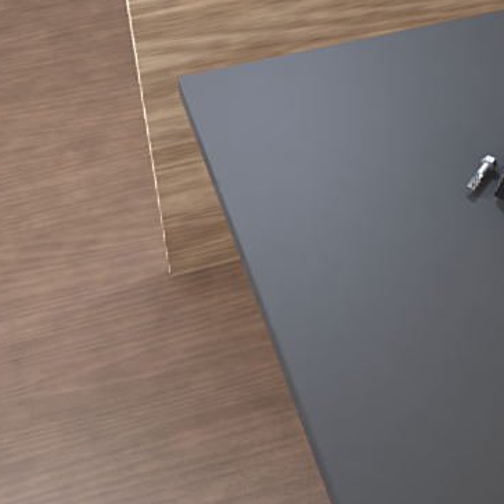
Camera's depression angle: 50°
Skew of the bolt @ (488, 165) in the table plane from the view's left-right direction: 54°
